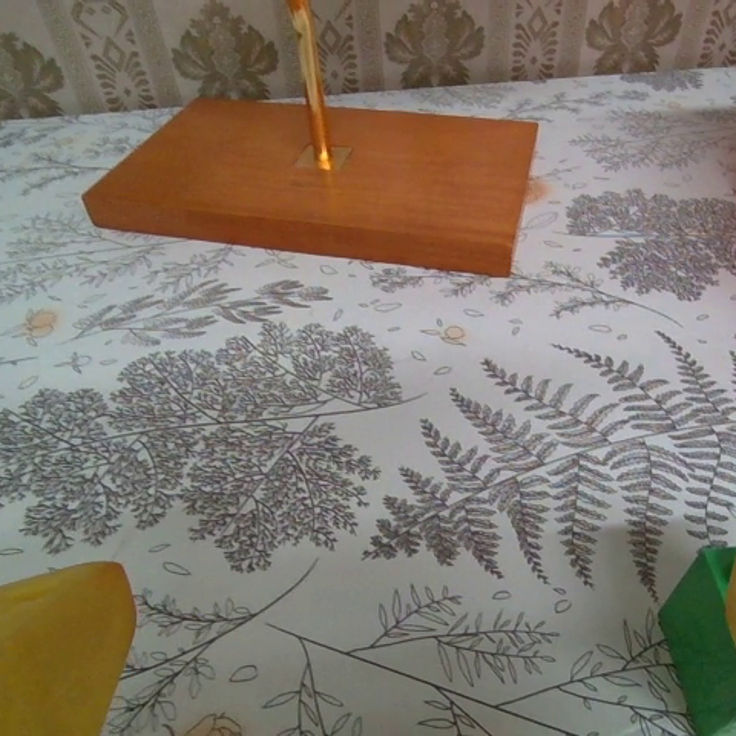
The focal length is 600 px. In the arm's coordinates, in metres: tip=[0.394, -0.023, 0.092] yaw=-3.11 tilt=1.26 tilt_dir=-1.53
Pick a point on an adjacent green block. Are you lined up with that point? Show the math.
Adjacent green block: at (707, 621)
Where the gripper would land if lowered vertically: (437, 730)
Gap right in the image: about 0.062 m
Gap up in the image: about 0.014 m
Image right, in the arm's axes = (cos(yaw), sin(yaw)) = (cos(-3.11), sin(-3.11)) = (-1.000, -0.032)
Image up, in the arm's axes = (-sin(yaw), cos(yaw)) = (0.032, -1.000)
Move = gap right * image right + gap up * image up = 0.062 * (-1.000, -0.032) + 0.014 * (0.032, -1.000) = (-0.062, -0.016) m
Goal = tip + move = (0.394, -0.023) + (-0.062, -0.016) = (0.332, -0.039) m
Distance to move = sqrt((-0.062)^2 + (-0.016)^2) = 0.064 m
Lined up (within 0.02 m)? 0.064 >= 0.02, so no
